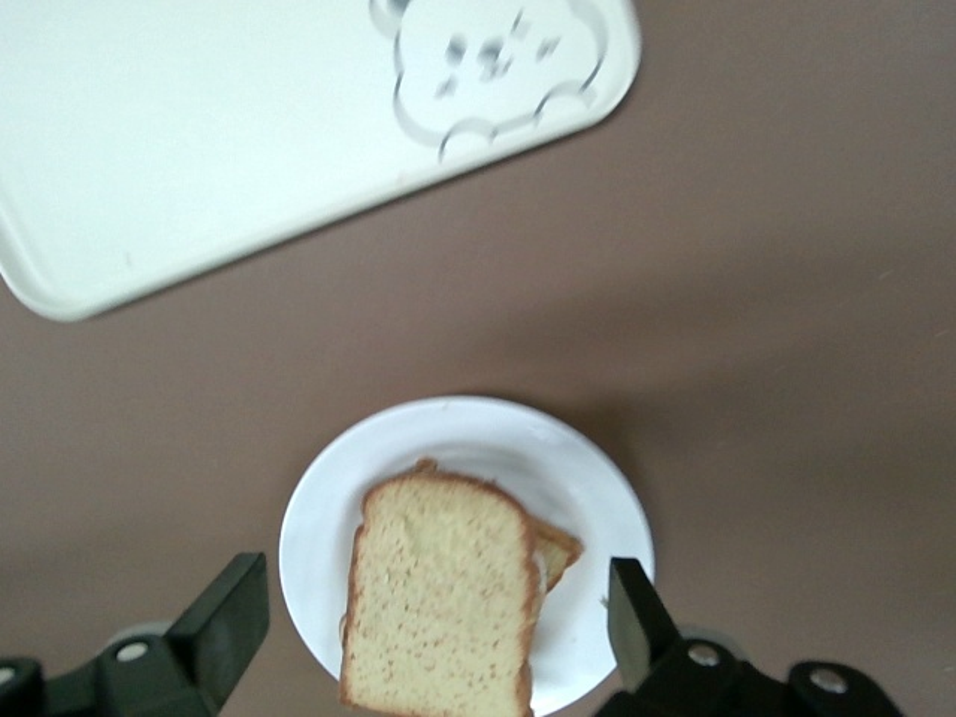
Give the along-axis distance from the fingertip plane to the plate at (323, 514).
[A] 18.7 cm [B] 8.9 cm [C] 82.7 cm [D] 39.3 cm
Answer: [A]
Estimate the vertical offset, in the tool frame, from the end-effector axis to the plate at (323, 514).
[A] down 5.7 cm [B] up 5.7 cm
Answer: [A]
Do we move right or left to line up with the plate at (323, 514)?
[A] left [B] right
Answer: [A]
